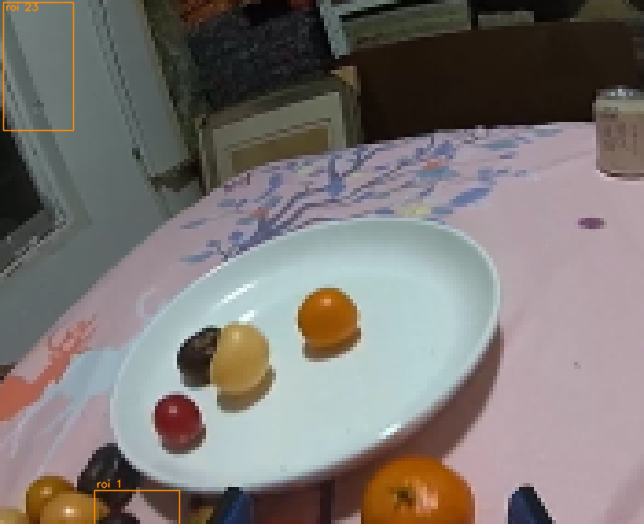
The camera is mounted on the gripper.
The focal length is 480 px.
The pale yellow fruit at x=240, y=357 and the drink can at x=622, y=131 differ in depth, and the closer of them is the pale yellow fruit.
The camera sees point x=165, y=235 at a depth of 0.663 m.
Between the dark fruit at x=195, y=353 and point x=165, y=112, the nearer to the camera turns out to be the dark fruit at x=195, y=353.
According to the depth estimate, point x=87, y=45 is 1.400 m from the camera.
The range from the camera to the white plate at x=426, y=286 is 0.322 m.
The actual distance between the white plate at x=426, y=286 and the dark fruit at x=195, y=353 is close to 0.163 m.
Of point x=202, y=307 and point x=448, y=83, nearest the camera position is point x=202, y=307.
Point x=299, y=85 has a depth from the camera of 1.537 m.
